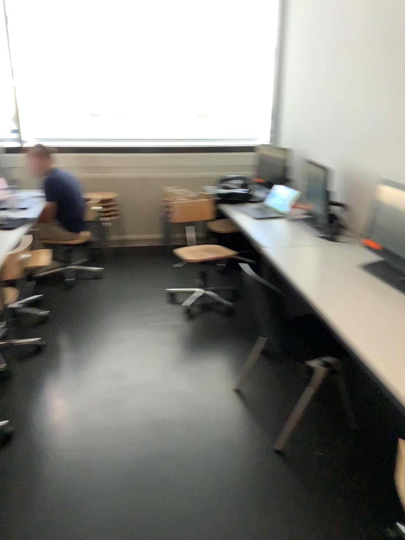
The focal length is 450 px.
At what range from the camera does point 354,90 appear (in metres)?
3.37

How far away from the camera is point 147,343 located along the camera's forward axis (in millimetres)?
3096

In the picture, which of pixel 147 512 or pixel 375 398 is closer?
pixel 147 512

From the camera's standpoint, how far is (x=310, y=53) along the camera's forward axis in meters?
4.31

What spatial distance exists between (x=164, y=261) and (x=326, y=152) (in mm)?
1932

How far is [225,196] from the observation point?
4.38 m

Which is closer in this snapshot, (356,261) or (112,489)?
(112,489)

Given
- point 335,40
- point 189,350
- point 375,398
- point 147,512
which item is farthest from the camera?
point 335,40

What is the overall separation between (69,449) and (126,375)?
2.13 ft

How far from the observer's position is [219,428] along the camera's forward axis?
2.30m

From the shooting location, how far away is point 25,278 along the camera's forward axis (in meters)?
2.80

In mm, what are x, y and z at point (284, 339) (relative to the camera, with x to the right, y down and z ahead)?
(547, 497, 2955)

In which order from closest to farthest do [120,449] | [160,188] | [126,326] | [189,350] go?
[120,449] < [189,350] < [126,326] < [160,188]

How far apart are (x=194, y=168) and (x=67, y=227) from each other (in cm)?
166

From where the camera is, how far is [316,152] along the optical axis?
411cm

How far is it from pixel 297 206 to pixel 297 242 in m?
0.86

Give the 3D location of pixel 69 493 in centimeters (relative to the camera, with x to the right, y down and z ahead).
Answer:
(-56, 98, 191)

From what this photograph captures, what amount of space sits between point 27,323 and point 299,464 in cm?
171

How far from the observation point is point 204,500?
6.17 feet

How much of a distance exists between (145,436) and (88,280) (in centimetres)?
209

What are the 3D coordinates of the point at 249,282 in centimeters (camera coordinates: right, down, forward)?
(43, 17, 407)

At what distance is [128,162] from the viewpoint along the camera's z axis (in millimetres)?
4816

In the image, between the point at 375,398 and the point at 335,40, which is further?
the point at 335,40
